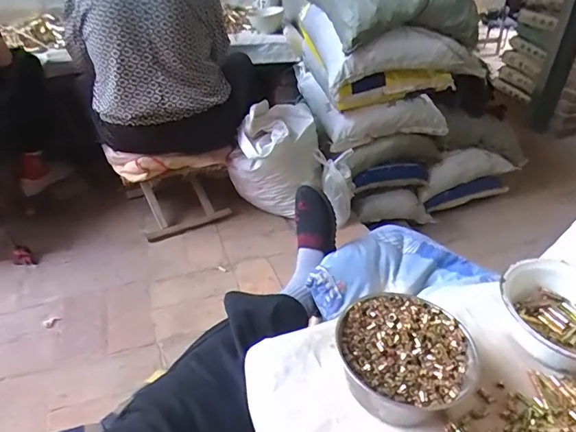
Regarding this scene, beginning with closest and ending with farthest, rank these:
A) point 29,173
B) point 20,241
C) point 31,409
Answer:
point 31,409 → point 20,241 → point 29,173

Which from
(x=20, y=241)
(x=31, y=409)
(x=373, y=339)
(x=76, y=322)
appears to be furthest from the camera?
(x=20, y=241)

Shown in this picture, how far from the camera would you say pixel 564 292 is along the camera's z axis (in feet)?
2.153

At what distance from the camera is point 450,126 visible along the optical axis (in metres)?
1.671

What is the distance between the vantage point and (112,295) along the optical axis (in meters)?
1.184

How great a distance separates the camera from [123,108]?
1191 millimetres

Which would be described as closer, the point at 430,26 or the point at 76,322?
the point at 76,322

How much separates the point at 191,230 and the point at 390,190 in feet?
2.601

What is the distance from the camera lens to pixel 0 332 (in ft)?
3.597

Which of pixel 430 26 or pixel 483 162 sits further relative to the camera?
pixel 483 162

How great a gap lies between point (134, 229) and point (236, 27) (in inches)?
43.87

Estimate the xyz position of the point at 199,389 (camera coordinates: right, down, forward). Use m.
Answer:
(-0.111, 0.217, 0.557)

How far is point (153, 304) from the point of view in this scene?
1.180m

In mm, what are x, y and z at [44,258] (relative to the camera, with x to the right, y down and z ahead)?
(-713, 125, 1306)

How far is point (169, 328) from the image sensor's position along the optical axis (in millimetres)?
1140

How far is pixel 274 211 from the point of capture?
1556 millimetres

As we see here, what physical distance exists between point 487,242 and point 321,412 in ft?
5.400

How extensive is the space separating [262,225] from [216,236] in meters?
0.161

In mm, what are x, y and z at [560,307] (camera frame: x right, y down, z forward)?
(391, 131, 640)

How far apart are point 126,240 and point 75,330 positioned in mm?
370

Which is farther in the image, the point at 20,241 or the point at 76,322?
the point at 20,241

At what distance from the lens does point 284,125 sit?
148.2 cm

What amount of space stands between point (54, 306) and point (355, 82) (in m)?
1.102
